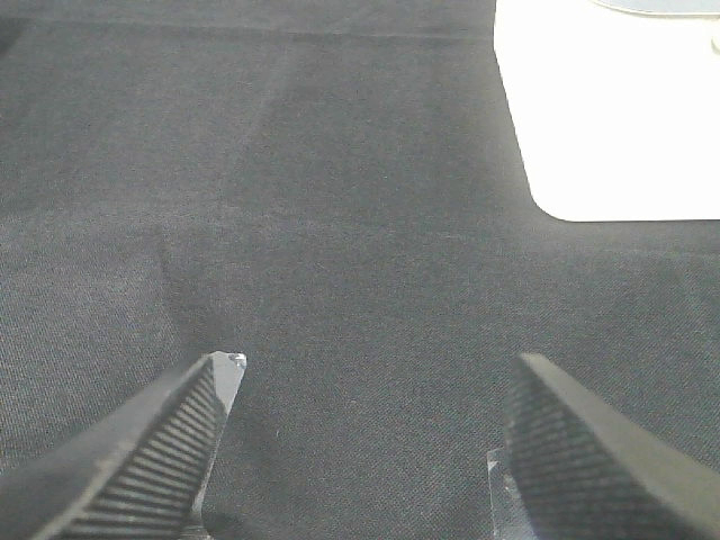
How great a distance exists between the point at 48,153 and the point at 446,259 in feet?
1.278

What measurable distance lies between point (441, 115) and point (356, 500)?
0.369 meters

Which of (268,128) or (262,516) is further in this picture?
(268,128)

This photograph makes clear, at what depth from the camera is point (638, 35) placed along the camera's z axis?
13.13 inches

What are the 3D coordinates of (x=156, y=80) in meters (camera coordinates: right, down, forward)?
(-0.219, -0.183, 0.611)

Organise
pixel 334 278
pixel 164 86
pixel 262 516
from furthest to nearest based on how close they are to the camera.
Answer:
1. pixel 164 86
2. pixel 334 278
3. pixel 262 516

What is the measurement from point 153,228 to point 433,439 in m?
0.286

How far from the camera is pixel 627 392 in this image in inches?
14.51

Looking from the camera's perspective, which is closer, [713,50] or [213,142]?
[713,50]

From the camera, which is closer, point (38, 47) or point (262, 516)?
point (262, 516)

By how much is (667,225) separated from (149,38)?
22.95 inches

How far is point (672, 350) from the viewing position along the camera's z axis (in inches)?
15.20

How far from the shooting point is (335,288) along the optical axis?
0.430 metres

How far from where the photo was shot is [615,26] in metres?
0.333

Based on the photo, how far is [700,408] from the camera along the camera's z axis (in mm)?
359

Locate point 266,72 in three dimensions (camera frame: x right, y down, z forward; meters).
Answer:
(-0.103, -0.194, 0.616)

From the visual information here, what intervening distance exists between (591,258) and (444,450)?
0.195 meters

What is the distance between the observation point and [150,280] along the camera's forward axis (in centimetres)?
44.0

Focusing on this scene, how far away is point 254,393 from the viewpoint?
378mm

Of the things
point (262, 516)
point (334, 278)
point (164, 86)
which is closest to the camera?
point (262, 516)

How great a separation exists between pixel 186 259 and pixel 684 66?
37.3 cm

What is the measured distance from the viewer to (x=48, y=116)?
22.80 inches

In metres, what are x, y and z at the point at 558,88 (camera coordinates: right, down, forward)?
(0.139, -0.114, 0.396)
